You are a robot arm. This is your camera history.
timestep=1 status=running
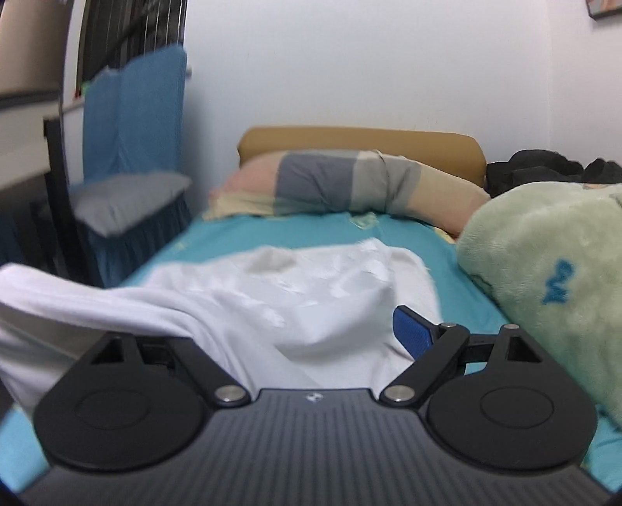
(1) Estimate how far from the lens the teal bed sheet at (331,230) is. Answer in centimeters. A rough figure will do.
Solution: The teal bed sheet at (331,230) is at a depth of 55 centimetres.
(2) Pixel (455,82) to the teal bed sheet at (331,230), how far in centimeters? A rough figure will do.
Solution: Pixel (455,82) and the teal bed sheet at (331,230) are 79 centimetres apart.
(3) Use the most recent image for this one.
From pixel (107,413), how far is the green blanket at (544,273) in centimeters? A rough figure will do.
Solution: As the crow flies, pixel (107,413) to the green blanket at (544,273) is 36 centimetres.
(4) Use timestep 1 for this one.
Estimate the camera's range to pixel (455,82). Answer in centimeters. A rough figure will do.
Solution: Relative to the camera, pixel (455,82) sits at a depth of 85 centimetres.
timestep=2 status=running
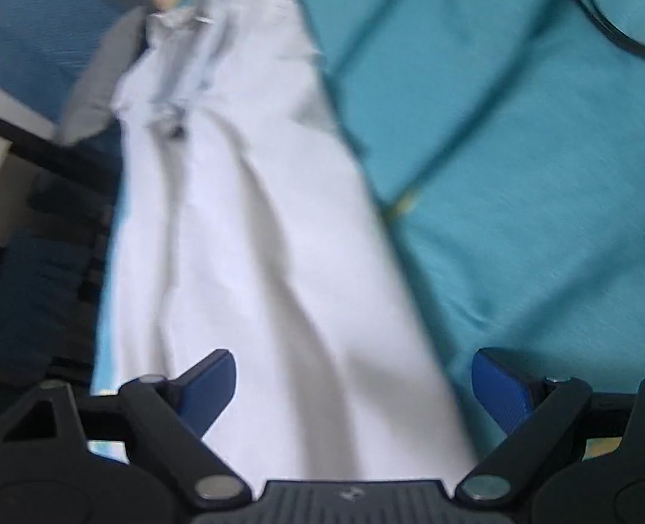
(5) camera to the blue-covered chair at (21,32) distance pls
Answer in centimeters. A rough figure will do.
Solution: The camera is separated from the blue-covered chair at (21,32) by 105 centimetres.
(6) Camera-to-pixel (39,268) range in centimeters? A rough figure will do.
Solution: Pixel (39,268) appears at a camera distance of 113 centimetres.
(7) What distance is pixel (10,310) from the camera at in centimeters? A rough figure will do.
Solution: Seen from the camera, pixel (10,310) lies at a depth of 103 centimetres.
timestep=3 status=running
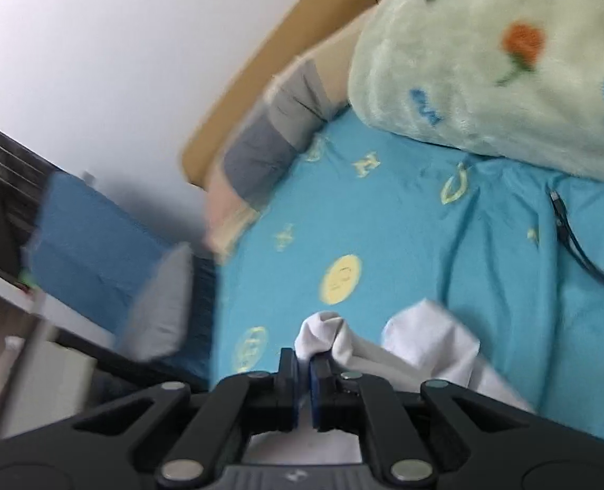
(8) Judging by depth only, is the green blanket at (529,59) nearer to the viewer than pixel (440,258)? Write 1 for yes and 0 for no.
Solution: 1
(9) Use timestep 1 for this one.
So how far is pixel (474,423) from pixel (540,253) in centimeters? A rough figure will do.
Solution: Pixel (540,253) lies at a distance from pixel (474,423) of about 30 centimetres.
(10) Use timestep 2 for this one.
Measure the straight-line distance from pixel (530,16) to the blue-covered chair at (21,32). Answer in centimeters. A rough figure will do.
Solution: Pixel (530,16) and the blue-covered chair at (21,32) are 147 centimetres apart.
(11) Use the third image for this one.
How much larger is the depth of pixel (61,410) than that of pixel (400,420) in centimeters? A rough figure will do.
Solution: Subtracting the depth of pixel (400,420) from that of pixel (61,410) gives 65 centimetres.
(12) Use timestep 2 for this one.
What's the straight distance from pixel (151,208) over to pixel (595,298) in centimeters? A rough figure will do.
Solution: Pixel (151,208) and pixel (595,298) are 33 centimetres apart.
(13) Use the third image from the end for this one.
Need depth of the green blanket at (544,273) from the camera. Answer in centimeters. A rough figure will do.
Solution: The camera is separated from the green blanket at (544,273) by 24 centimetres.
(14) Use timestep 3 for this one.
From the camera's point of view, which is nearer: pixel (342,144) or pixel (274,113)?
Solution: Of pixel (274,113) and pixel (342,144), the one nearer the lens is pixel (342,144).
